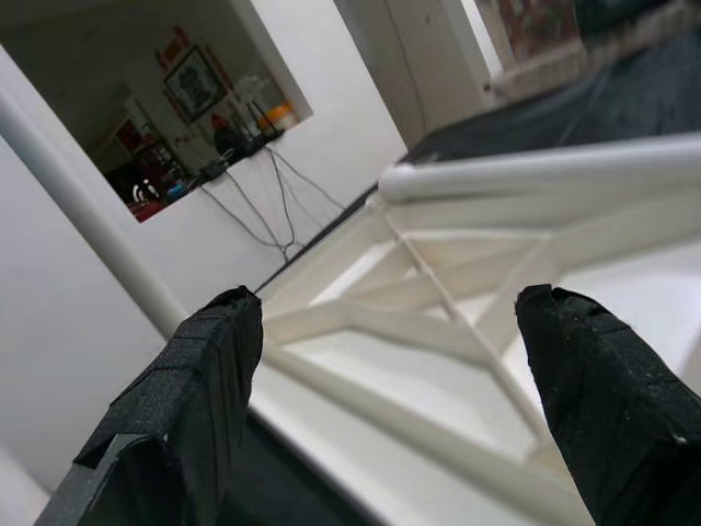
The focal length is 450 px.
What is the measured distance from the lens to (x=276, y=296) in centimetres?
47.1

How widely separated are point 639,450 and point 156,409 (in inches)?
2.72

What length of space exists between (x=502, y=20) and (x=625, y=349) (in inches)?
41.69

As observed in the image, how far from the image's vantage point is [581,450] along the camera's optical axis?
7.7 centimetres

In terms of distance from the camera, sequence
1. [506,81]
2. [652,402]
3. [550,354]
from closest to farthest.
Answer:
1. [652,402]
2. [550,354]
3. [506,81]

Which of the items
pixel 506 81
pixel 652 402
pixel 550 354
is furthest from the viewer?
pixel 506 81

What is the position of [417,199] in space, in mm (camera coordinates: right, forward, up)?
(68, 446, 56)

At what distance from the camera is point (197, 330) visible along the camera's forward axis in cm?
8.1

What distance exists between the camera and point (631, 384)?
0.066 metres

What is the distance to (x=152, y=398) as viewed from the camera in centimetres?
6.4

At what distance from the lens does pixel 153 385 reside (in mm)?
67

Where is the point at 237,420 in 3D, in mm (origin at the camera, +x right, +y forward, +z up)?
(-21, 82, -31)

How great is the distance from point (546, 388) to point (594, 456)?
1.8cm

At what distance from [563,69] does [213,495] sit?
1.062 metres

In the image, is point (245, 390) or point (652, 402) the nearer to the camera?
point (652, 402)

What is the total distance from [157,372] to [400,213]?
0.400 meters

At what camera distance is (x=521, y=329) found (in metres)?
0.104

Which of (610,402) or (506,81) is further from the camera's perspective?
(506,81)

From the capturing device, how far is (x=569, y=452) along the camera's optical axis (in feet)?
0.267

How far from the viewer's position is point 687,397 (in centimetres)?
6.2

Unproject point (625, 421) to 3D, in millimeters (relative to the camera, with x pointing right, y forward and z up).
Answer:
(41, 66, -25)

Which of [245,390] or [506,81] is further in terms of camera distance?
[506,81]

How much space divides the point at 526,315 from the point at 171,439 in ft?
0.247
